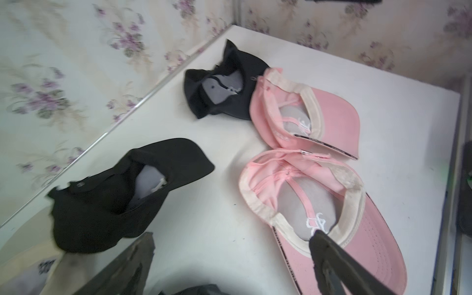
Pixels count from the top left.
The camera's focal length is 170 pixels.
The distance from the camera to the black cap at 95,218 comes out to 8.3 in.
Aligning the TCP with the black cap at 95,218 requires a shift to the left.
Measured left/right from the fingertips, the pink cap at 300,117 sits 6.6 in right.
